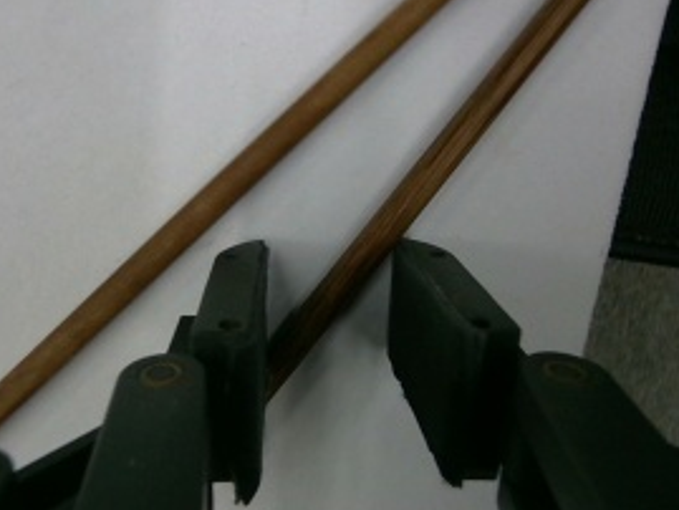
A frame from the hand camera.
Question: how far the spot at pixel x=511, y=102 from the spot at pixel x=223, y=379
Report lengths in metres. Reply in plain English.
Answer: The segment joining the spot at pixel x=511, y=102 and the spot at pixel x=223, y=379 has a length of 0.072 m.

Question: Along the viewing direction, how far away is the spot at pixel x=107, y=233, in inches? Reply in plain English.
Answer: From the lens, the spot at pixel x=107, y=233 is about 4.1 in away.

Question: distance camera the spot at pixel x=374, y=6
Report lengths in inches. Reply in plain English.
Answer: The spot at pixel x=374, y=6 is at a depth of 3.8 in.

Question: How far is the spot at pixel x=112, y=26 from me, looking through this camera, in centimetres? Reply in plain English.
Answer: From the lens, the spot at pixel x=112, y=26 is about 9.4 cm away.

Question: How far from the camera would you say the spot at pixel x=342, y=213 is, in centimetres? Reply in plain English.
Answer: The depth of the spot at pixel x=342, y=213 is 10.6 cm.

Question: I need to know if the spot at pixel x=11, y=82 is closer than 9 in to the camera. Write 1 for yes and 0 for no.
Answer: 1

